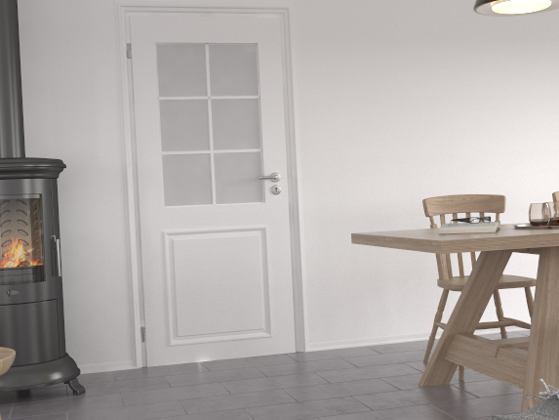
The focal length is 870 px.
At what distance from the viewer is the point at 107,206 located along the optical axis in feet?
16.1

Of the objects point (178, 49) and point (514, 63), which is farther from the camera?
point (514, 63)

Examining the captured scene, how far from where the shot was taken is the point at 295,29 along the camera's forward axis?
5.19 metres

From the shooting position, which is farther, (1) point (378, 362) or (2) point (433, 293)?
(2) point (433, 293)

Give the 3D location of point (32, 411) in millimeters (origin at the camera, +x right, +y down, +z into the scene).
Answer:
(-1136, 929, 4030)

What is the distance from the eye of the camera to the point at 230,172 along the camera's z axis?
512 cm

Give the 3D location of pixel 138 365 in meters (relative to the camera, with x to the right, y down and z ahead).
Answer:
(-0.80, 0.89, 4.96)

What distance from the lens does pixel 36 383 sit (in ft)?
13.8

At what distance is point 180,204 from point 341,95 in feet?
3.87

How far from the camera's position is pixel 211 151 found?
5082 mm

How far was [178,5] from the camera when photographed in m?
5.00

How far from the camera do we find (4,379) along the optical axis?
4.18m

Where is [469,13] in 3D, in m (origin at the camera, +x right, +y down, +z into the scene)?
(1.21, -1.25, 5.46)

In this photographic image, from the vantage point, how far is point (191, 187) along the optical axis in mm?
5063

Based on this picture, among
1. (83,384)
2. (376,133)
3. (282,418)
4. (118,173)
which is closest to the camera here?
(282,418)

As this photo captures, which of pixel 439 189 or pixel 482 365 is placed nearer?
pixel 482 365

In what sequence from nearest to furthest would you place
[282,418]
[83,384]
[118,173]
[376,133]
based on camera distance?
[282,418] < [83,384] < [118,173] < [376,133]

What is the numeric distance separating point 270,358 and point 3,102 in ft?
6.69

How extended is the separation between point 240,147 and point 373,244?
1582mm

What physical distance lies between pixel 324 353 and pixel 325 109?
1457 millimetres

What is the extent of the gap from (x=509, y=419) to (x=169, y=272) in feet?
11.7

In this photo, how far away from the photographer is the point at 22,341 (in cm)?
424

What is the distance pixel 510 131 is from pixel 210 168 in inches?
77.5
